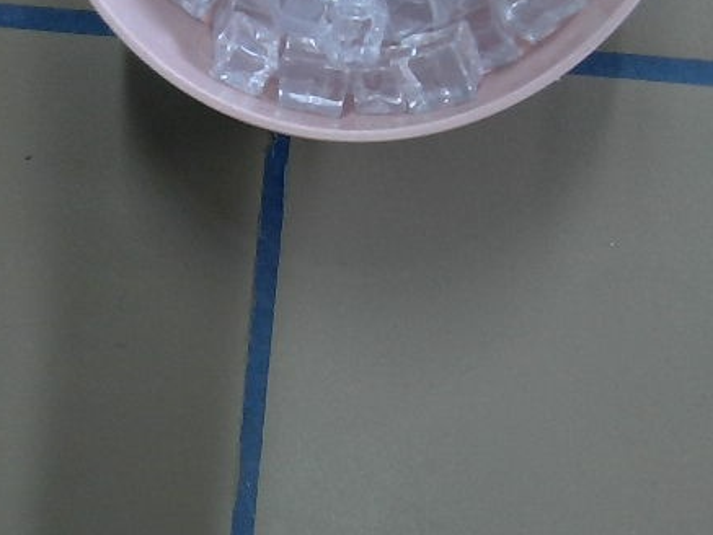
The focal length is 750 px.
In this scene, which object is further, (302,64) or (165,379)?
(165,379)

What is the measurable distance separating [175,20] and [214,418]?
0.572ft

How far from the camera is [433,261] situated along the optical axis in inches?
13.23

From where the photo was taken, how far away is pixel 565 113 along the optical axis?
330 mm

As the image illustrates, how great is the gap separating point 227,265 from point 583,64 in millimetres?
177

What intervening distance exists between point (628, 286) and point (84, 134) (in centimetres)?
25.0

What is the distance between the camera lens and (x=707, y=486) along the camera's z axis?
0.34 m

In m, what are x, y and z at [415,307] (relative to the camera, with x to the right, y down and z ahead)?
(0.026, 0.018, 0.338)

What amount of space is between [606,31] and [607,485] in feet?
0.68

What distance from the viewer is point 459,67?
10.65 inches

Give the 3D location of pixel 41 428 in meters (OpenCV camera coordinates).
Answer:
(-0.147, 0.075, 0.345)

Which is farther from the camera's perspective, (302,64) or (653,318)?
(653,318)

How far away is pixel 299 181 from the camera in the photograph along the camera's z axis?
1.096ft

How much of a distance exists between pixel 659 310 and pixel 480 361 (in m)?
0.08

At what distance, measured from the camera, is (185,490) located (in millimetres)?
346

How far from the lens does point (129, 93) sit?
13.06 inches

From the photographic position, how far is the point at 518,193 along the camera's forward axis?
13.10 inches

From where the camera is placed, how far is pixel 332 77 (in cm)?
27.1

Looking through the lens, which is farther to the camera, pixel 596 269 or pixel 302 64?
pixel 596 269

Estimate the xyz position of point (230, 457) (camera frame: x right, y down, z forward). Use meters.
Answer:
(-0.058, 0.088, 0.345)

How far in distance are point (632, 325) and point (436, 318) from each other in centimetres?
8.5
